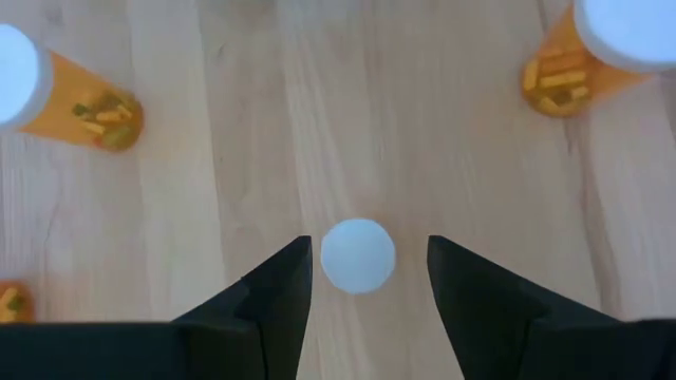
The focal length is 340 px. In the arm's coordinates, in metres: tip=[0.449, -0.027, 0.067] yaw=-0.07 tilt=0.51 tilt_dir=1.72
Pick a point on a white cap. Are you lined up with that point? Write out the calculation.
White cap: pixel (359, 254)
Where the gripper would land: (373, 252)
Gap right in the image ≈ -0.005 m
Gap up in the image ≈ -0.001 m
Image right, in the arm's axes = (cos(yaw), sin(yaw)) = (cos(-0.07), sin(-0.07)) = (0.998, -0.070)
Image up, in the arm's axes = (-sin(yaw), cos(yaw)) = (0.070, 0.998)
Move = gap right × image right + gap up × image up = -0.005 × (0.998, -0.070) + (-0.001) × (0.070, 0.998) = (-0.005, -0.001) m
Goal = tip + move = (0.449, -0.027) + (-0.005, -0.001) = (0.444, -0.028) m
Length of the move = √((-0.005)² + (-0.001)²) = 0.005 m
Lined up (within 0.02 m)? 0.005 < 0.02, so yes
